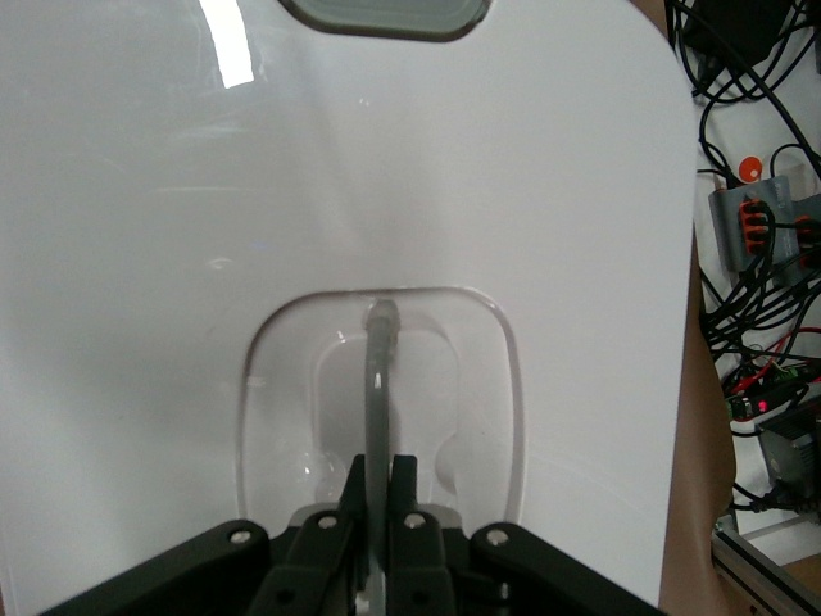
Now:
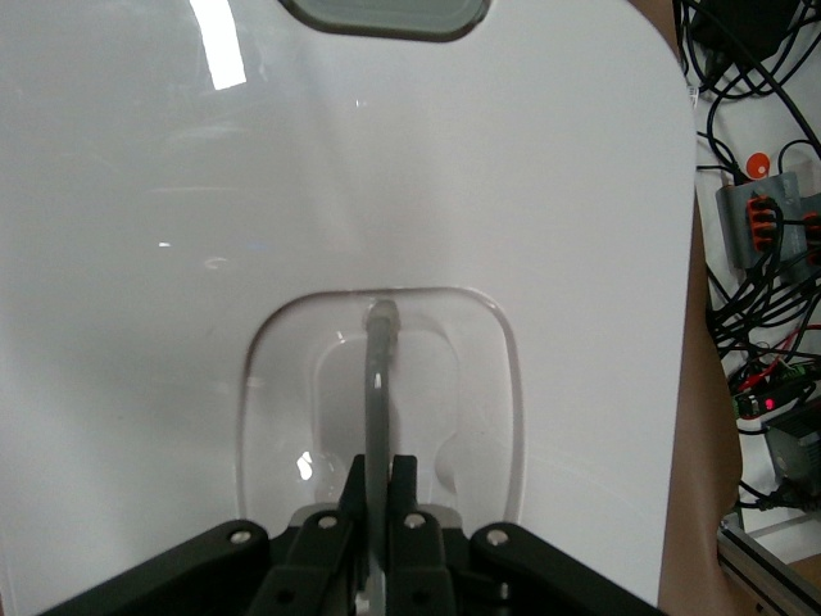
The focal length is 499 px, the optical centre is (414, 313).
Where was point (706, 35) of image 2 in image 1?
[698, 40]
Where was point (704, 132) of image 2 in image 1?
[698, 136]
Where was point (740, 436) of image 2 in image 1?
[734, 439]
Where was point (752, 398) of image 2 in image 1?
[745, 400]
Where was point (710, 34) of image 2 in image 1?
[702, 39]
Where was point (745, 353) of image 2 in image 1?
[739, 356]
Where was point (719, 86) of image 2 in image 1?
[711, 91]
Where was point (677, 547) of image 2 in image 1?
[672, 549]
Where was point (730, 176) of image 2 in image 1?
[723, 180]
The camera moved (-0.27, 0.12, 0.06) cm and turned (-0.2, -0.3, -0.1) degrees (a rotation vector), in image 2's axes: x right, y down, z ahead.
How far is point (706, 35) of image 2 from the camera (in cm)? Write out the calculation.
Match in image 1: (698, 40)
Lens distortion: small
Without the rotation = (698, 40) rotated by (0.2, 0.3, 0.1) degrees = (703, 37)
Parallax in x = 703 - 706 = -3 px, too small to triangulate
Depth ≈ 52.3 cm
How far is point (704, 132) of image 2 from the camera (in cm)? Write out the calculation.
Match in image 1: (698, 136)
Lens distortion: small
Without the rotation = (698, 136) rotated by (0.2, 0.3, 0.1) degrees = (702, 134)
Parallax in x = 702 - 704 = -2 px, too small to triangulate
Depth ≈ 54.6 cm
